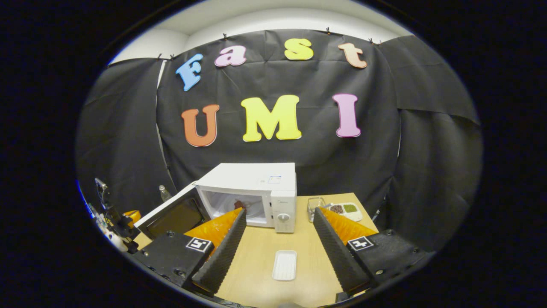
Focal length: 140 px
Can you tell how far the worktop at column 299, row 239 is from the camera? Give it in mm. 465 millimeters
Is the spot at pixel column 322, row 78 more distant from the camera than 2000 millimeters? no
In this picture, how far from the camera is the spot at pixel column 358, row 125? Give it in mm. 750 millimeters
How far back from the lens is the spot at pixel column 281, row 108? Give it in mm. 814 millimeters
